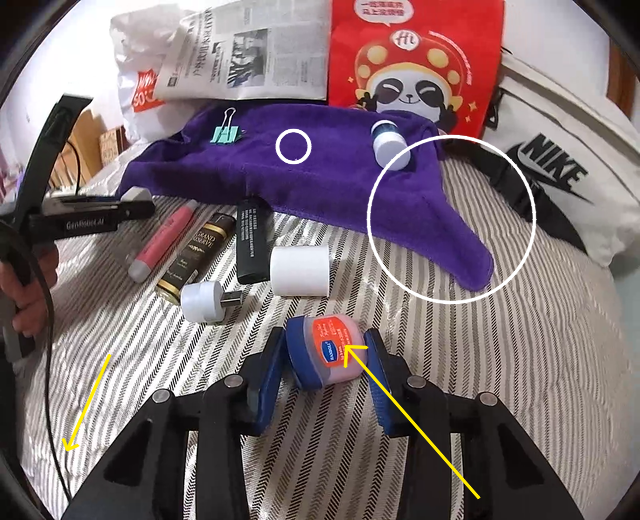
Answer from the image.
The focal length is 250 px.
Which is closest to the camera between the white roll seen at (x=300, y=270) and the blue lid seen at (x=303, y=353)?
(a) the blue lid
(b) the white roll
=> a
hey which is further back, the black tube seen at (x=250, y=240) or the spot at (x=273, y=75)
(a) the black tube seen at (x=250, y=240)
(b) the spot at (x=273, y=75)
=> b
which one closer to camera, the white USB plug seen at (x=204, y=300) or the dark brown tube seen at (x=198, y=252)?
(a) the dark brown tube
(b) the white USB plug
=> b
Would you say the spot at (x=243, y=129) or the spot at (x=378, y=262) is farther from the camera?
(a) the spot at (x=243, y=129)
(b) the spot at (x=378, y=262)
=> a
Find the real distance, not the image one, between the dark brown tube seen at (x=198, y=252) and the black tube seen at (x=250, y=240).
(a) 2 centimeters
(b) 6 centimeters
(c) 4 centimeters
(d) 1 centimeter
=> c
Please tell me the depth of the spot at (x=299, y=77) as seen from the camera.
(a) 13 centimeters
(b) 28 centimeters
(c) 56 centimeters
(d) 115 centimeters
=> b
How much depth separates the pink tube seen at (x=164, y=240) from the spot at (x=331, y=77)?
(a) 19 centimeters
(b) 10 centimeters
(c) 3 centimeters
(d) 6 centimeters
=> b
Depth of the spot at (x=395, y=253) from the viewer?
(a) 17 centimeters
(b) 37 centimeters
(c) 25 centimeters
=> a
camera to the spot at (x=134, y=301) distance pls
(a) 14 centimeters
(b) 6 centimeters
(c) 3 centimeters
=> a
